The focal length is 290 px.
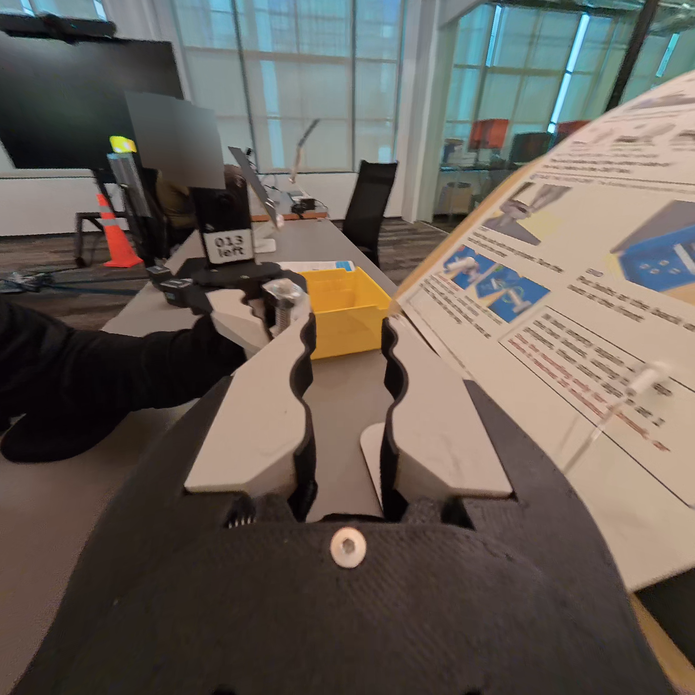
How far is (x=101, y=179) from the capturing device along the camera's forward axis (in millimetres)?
2977

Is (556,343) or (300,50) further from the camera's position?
(300,50)

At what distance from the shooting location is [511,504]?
0.060 metres

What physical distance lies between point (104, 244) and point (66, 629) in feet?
17.158

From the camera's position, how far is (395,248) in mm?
3747

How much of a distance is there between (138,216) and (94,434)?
1849 millimetres

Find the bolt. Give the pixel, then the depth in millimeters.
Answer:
(282, 308), 156 millimeters

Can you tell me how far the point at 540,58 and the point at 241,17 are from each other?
164.10 inches

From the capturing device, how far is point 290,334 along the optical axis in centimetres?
11.5

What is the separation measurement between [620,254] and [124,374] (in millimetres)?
491

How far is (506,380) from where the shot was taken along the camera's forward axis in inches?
7.70

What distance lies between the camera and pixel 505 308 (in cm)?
22.9

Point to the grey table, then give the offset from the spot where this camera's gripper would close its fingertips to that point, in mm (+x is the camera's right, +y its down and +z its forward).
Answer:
[338,395], offset (-15, 91, 313)

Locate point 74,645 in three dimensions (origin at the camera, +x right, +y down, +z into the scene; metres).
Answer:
(-0.039, 0.043, 0.042)

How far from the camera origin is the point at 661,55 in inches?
147.76

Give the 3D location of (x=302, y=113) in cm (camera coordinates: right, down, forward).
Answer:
(-65.9, -345.2, 430.1)

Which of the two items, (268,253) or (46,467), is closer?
(46,467)

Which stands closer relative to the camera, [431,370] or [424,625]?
[424,625]

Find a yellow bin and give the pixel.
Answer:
(346, 308)

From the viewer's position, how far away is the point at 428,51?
379.3 cm
